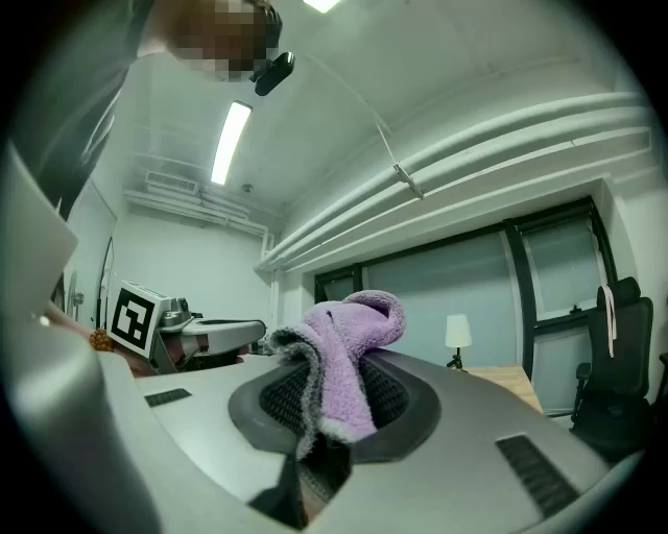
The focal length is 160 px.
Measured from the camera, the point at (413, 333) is 1.4 meters away.
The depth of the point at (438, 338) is 1.2 meters.
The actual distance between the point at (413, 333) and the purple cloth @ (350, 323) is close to 1.7 meters.
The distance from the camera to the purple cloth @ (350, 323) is 0.1 meters.
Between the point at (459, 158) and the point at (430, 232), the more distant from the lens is the point at (430, 232).
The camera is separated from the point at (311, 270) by 2.4 meters.
